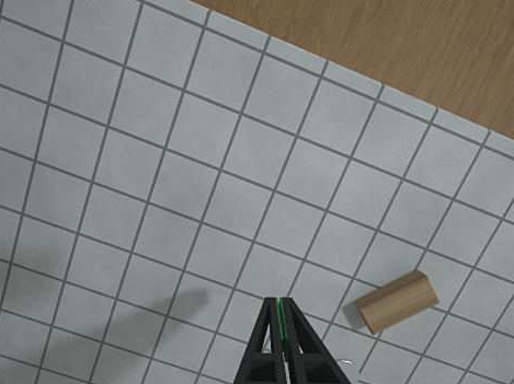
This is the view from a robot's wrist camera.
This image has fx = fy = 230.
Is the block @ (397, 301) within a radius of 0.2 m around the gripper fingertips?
Yes.
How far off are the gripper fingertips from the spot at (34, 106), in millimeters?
168 mm.
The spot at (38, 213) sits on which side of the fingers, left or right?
Left.
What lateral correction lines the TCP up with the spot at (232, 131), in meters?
Left 0.023 m.
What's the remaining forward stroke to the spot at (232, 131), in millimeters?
49 mm.
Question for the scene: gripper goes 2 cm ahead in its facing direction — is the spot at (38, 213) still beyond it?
Yes.
